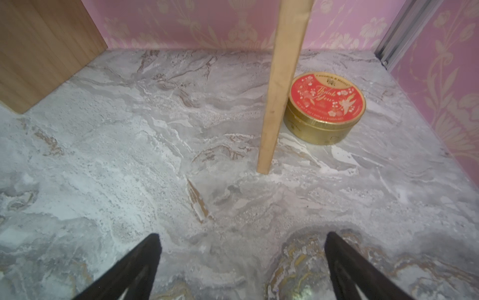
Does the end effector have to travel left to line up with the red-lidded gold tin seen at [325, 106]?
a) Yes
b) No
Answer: b
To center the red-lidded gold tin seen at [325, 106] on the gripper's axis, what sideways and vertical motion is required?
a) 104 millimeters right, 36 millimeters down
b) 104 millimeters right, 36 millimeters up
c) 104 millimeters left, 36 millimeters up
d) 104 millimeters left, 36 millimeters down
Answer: b
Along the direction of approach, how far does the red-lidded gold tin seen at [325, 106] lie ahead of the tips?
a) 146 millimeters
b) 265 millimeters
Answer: a
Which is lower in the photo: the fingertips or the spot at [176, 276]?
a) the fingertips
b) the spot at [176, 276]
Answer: b
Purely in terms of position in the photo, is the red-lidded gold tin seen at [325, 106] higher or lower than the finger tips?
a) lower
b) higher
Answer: b
